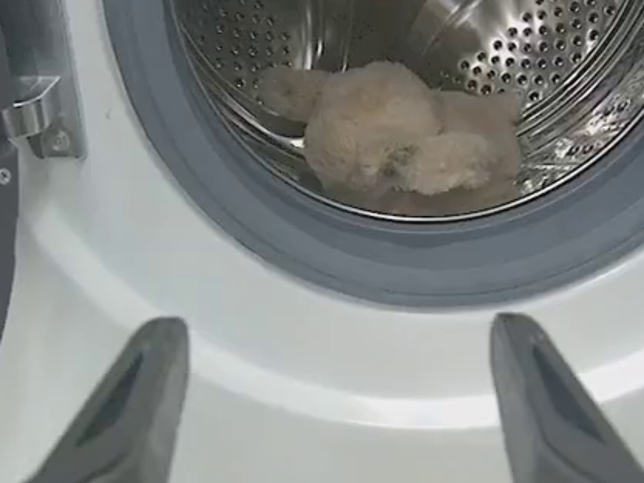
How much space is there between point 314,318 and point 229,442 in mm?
101

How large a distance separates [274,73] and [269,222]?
0.273 m

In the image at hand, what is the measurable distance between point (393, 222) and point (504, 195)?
3.93 inches

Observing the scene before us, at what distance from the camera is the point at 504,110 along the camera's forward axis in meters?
0.696

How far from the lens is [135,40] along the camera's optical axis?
0.377 m

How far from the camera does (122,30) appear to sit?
0.373 meters

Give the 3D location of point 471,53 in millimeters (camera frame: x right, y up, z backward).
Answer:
(143, 181, -733)

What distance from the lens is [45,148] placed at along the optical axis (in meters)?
0.400

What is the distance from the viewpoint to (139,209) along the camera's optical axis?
0.423 metres

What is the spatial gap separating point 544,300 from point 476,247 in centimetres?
5.3

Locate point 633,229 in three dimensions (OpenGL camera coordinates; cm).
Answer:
(17.4, 0.7, -41.5)

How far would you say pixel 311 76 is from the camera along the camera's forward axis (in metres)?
0.649

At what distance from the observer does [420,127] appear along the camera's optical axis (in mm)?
584

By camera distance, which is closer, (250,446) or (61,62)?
(61,62)

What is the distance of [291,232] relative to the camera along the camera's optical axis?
0.428 meters

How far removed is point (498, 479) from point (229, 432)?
7.10 inches

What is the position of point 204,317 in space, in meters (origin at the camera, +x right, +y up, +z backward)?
(-0.071, -0.046, -0.452)

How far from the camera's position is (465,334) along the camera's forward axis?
0.455 m

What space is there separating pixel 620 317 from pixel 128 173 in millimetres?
297
